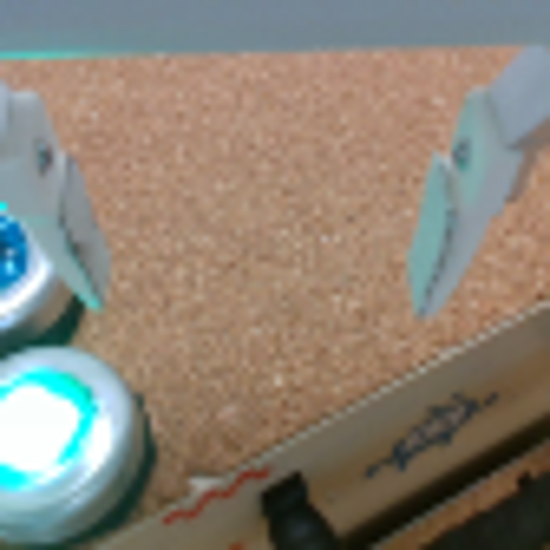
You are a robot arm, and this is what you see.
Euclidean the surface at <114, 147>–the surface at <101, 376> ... 16 cm
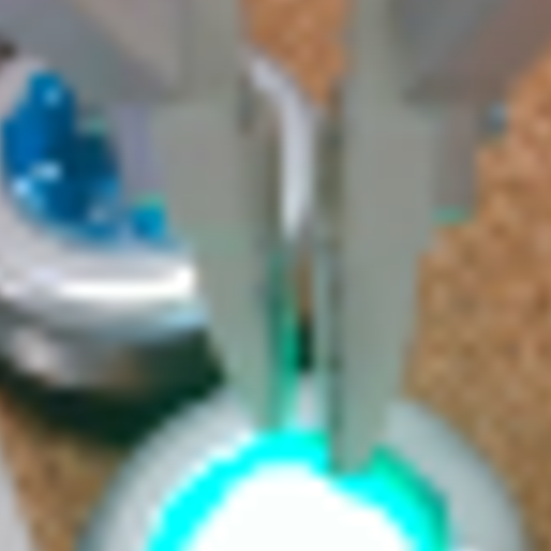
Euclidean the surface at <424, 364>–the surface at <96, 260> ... 7 cm
